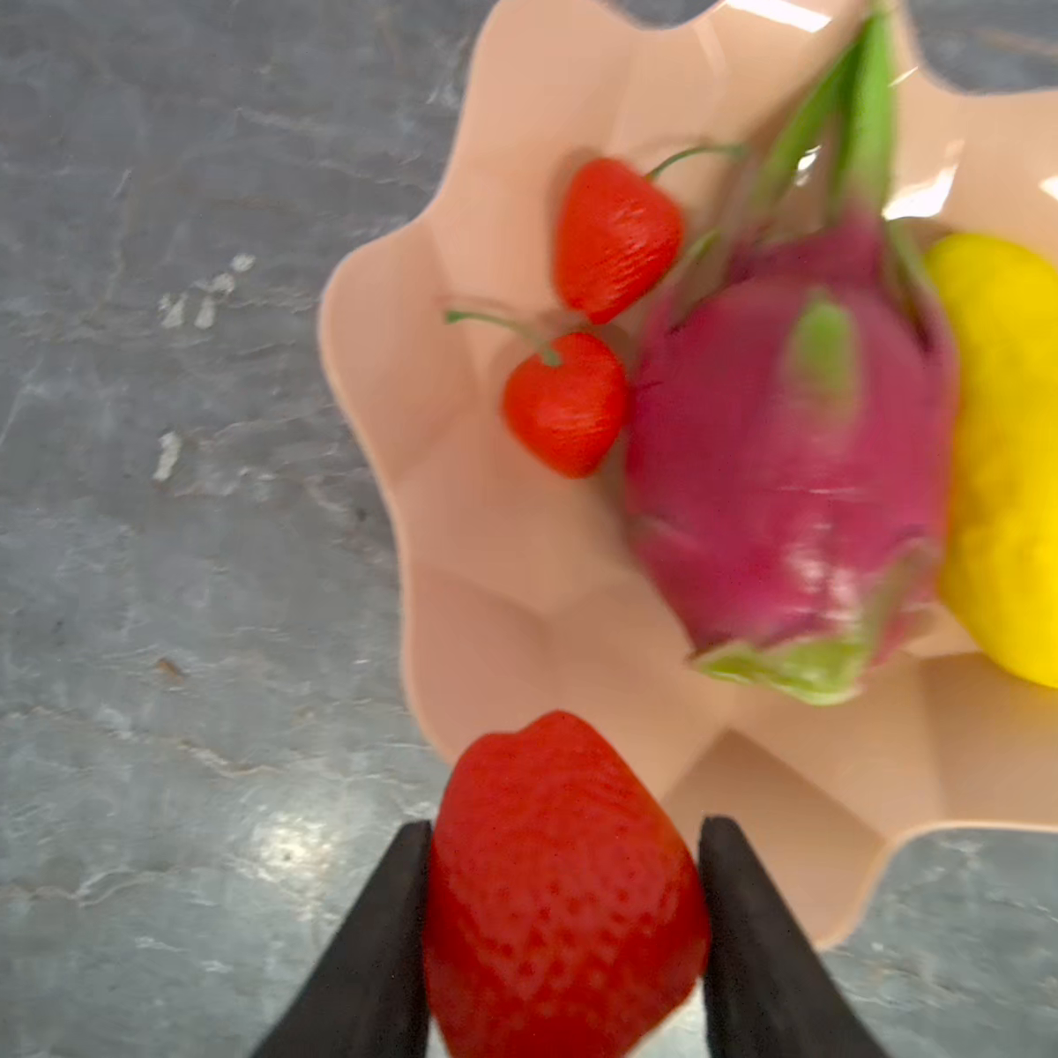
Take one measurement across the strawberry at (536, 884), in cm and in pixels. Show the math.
Physical size ≈ 3.6 cm
Edges: (428, 884), (699, 884)
Size in pixels = 699 − 428 = 271 px
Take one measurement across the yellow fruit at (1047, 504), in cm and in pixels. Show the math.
Physical size ≈ 11.2 cm
Edges: (1037, 255), (1055, 687)
Size in pixels = √((1055 − 1037)² + (687 − 255)²) = 432 px
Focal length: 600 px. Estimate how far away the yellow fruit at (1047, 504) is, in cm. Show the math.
Depth = focal length × physical size / size in pixels = 600 × 11.2 / 432 = 15.6 cm
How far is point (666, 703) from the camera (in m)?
0.17
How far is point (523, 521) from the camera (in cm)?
19.2
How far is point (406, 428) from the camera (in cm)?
16.2
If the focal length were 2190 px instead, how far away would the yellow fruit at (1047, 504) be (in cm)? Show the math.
Depth = focal length × physical size / size in pixels = 2190 × 11.2 / 432 = 56.8 cm
